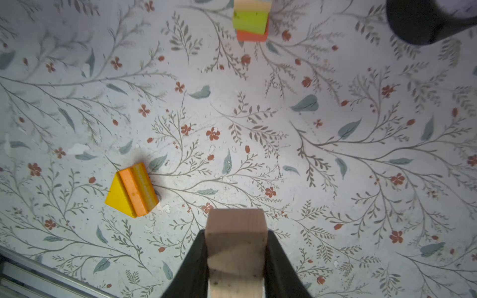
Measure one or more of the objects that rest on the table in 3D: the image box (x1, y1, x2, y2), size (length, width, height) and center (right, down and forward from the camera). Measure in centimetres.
1. yellow block: [130, 162, 159, 212], [5.7, 0.8, 2.3], [-12.0, 4.4, 21.7] cm

